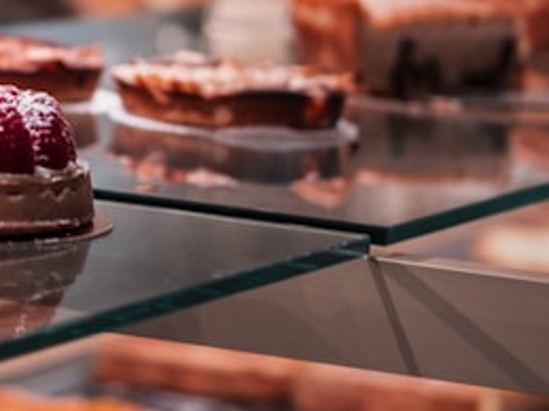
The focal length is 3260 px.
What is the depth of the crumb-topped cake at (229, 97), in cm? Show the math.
Edges: (112, 76), (345, 107)
Physical size ≈ 28.6 cm
Apparent size = √((345 − 112)² + (107 − 76)²) = 235 px
Distance = focal length × physical size / apparent size = 3260 × 28.6 / 235 = 396.7 cm
